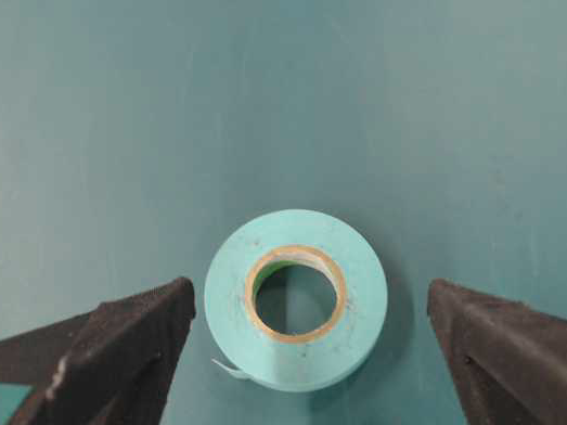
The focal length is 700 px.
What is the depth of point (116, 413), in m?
0.126
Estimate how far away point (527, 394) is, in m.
0.104
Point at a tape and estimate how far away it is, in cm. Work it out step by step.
Location: (312, 360)
Edges: (205, 300), (386, 300)
Apparent size = 386 − 205 = 181 px
Real size ≈ 5.2 cm
Distance = focal length × real size / apparent size = 700 × 5.2 / 181 = 20.1 cm
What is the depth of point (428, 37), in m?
0.245
